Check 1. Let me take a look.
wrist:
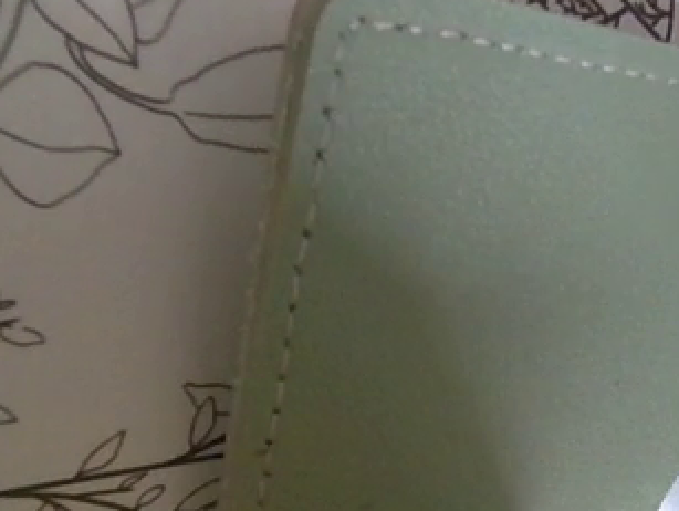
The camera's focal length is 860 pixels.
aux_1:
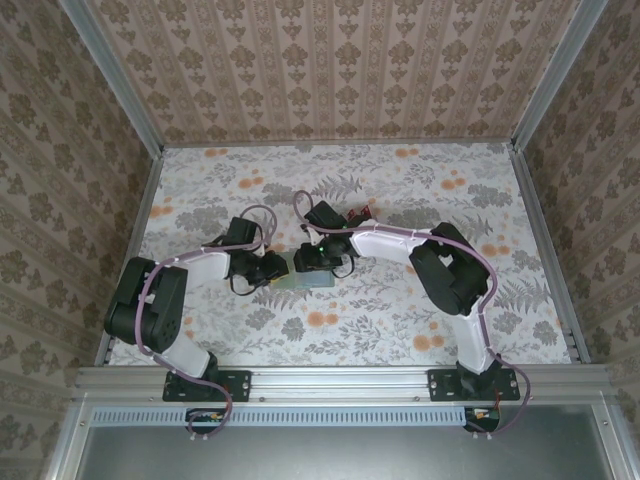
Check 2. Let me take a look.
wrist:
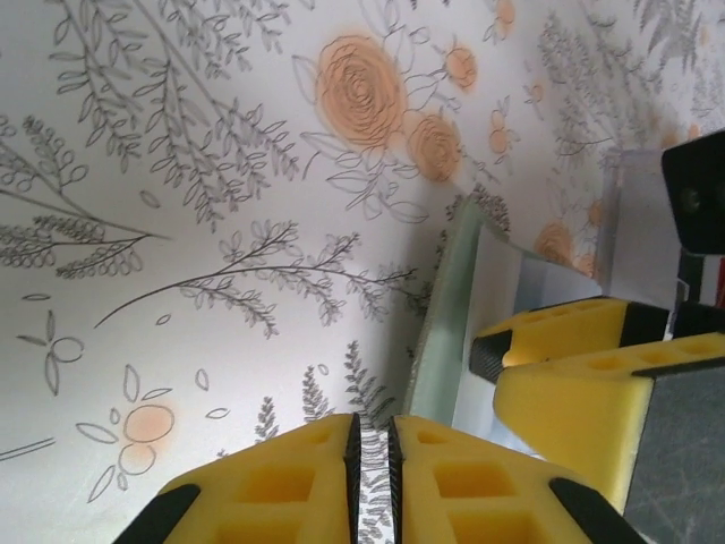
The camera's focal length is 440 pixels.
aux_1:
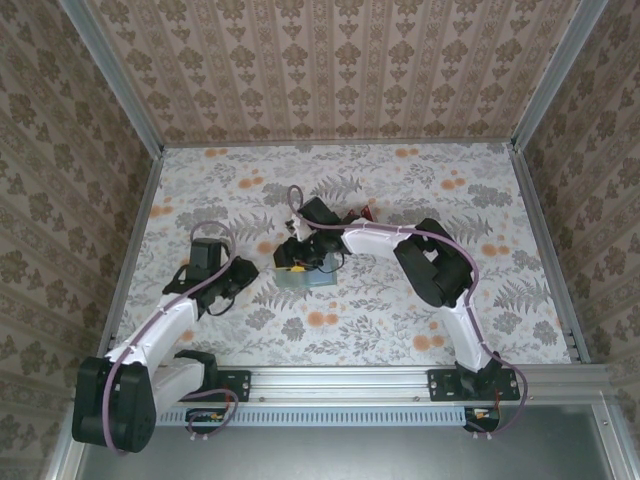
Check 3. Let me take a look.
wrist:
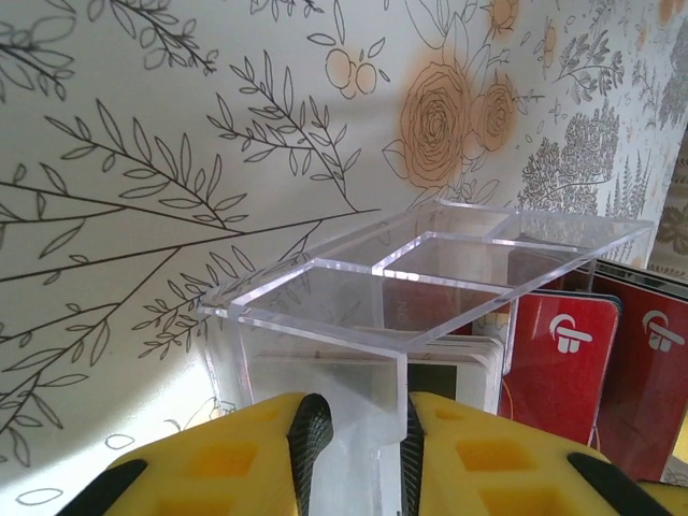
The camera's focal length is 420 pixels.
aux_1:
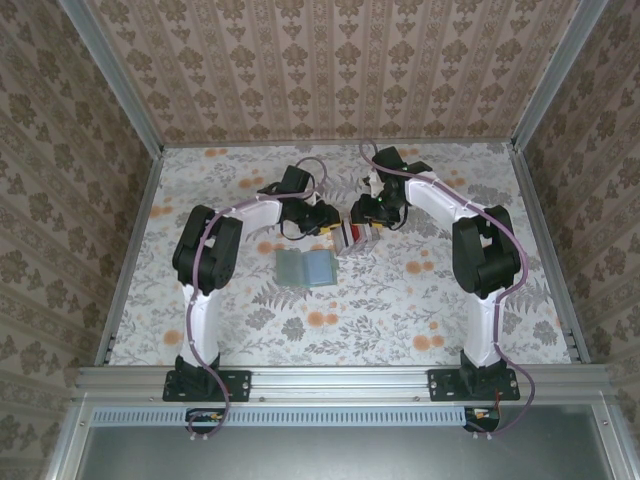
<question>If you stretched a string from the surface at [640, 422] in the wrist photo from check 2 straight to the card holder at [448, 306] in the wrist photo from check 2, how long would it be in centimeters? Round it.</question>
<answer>The direct distance between the surface at [640, 422] in the wrist photo from check 2 and the card holder at [448, 306] in the wrist photo from check 2 works out to 9cm.</answer>
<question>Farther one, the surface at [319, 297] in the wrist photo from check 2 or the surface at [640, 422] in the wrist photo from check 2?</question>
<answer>Checking the surface at [319, 297] in the wrist photo from check 2 against the surface at [640, 422] in the wrist photo from check 2, the farther from the camera turns out to be the surface at [319, 297] in the wrist photo from check 2.</answer>
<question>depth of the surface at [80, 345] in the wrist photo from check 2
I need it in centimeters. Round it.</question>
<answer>The estimated depth of the surface at [80, 345] in the wrist photo from check 2 from the camera is 11cm.</answer>
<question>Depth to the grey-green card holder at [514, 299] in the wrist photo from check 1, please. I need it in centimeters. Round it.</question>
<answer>Along the camera's viewing axis, the grey-green card holder at [514, 299] in the wrist photo from check 1 is 8cm out.</answer>
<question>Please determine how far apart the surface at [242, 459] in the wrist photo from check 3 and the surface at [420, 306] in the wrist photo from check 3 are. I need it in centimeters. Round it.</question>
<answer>From the surface at [242, 459] in the wrist photo from check 3 to the surface at [420, 306] in the wrist photo from check 3 it is 5cm.</answer>
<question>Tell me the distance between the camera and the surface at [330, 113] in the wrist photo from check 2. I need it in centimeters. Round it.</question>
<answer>From the lens, the surface at [330, 113] in the wrist photo from check 2 is about 15cm away.</answer>
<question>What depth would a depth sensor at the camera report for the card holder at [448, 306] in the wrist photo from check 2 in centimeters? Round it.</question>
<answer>Along the camera's viewing axis, the card holder at [448, 306] in the wrist photo from check 2 is 18cm out.</answer>
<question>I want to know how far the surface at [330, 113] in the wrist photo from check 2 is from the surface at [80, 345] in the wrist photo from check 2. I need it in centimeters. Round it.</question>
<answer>A string stretched from the surface at [330, 113] in the wrist photo from check 2 to the surface at [80, 345] in the wrist photo from check 2 would measure 10cm.</answer>
